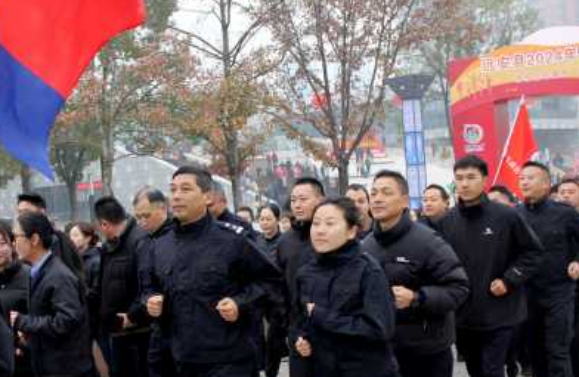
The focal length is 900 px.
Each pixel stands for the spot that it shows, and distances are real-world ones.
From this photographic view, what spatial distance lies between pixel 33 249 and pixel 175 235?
85cm

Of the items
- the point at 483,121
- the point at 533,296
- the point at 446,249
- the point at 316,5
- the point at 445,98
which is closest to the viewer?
the point at 446,249

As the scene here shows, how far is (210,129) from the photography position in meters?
17.7

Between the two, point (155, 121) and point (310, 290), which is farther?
point (155, 121)

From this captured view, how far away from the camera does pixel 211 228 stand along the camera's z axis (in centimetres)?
522

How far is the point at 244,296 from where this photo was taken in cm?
507

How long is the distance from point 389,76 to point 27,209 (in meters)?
13.1

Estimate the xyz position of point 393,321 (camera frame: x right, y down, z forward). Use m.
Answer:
(0.52, 0.66, 4.50)

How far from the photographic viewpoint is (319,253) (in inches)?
181

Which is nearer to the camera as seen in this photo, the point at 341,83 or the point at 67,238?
the point at 67,238

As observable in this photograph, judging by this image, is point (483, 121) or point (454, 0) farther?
point (483, 121)

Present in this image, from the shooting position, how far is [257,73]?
58.5 ft

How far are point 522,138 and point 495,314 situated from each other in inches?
293

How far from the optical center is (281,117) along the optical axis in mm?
18300

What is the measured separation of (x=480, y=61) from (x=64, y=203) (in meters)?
38.2

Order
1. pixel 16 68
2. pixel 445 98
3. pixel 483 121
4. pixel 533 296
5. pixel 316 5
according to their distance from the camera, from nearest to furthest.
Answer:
pixel 16 68 < pixel 533 296 < pixel 316 5 < pixel 483 121 < pixel 445 98

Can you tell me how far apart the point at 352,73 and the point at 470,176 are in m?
11.7

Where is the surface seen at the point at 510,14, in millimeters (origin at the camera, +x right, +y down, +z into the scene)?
(11589, -9157, 48265)

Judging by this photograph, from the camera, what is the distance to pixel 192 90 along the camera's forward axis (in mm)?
18189

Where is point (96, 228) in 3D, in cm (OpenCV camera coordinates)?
(-198, 41, 919)

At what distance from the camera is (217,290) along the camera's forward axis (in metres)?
5.05

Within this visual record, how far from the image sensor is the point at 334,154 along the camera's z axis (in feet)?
60.7

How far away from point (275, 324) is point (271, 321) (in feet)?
0.37
